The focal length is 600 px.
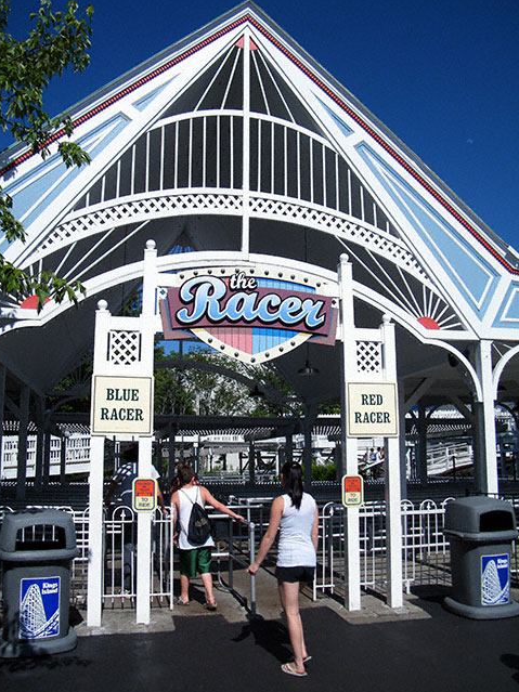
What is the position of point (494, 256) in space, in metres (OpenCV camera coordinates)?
(4.51, -1.73, 11.48)

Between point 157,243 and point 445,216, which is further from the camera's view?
point 157,243

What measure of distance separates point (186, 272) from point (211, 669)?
4.71 metres

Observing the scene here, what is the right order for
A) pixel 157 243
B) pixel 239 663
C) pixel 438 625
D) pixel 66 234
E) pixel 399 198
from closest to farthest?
pixel 239 663, pixel 438 625, pixel 66 234, pixel 399 198, pixel 157 243

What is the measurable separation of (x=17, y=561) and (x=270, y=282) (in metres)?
4.97

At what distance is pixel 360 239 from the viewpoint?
998cm

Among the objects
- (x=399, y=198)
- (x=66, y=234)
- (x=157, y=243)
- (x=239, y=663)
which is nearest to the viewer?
(x=239, y=663)

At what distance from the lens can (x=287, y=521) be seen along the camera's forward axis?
547 centimetres

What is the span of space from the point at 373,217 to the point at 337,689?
8398mm

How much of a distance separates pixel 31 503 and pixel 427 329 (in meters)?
8.37

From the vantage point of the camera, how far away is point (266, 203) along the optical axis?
969 centimetres

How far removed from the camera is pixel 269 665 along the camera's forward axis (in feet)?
18.4

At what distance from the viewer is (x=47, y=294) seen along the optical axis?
20.6 feet

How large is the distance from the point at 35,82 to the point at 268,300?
12.5ft

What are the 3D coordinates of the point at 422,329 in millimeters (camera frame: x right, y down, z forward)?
(2691, -270, 9913)

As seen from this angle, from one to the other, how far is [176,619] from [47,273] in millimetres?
4272

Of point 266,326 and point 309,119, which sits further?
point 309,119

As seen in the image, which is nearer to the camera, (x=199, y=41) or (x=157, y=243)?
(x=199, y=41)

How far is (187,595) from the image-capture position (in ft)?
25.8

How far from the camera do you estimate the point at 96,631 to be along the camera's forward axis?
21.7ft

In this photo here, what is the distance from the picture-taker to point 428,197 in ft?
36.0

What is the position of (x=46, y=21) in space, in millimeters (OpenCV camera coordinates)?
(-2341, -3566, 6555)

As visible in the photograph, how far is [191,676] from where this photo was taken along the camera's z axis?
5.34 metres
